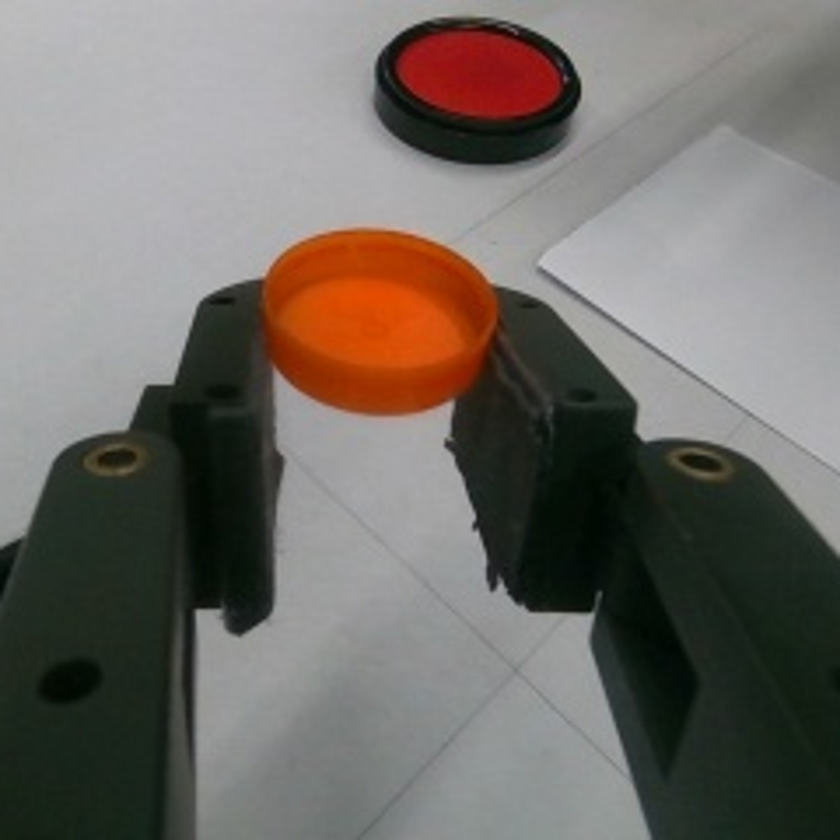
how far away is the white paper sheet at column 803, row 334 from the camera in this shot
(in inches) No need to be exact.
The white paper sheet at column 803, row 334 sits about 8 in away.
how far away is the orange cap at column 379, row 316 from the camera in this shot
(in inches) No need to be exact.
The orange cap at column 379, row 316 sits about 4 in away.
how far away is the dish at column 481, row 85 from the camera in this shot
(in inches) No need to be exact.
The dish at column 481, row 85 sits about 10 in away.
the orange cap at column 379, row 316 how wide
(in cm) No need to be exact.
The orange cap at column 379, row 316: about 3 cm.
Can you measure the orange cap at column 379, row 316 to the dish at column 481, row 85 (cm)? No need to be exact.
I get 18 cm.
